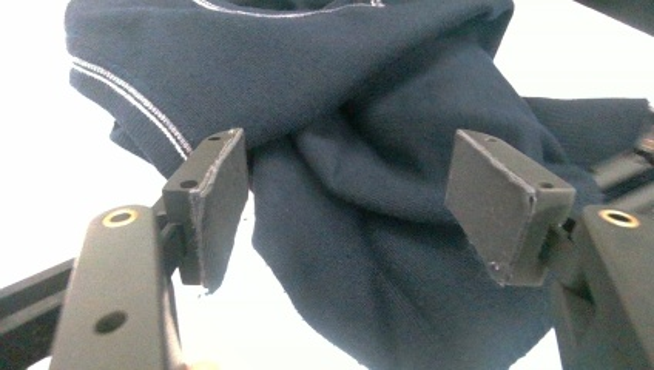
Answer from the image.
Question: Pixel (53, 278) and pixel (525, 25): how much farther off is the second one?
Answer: 29.5 cm

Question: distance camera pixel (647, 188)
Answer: 19.4 cm

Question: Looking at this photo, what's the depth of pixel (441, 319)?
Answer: 17.1 cm

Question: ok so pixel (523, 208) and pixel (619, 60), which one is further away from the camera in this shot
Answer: pixel (619, 60)

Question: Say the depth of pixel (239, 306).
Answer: 17.5 cm

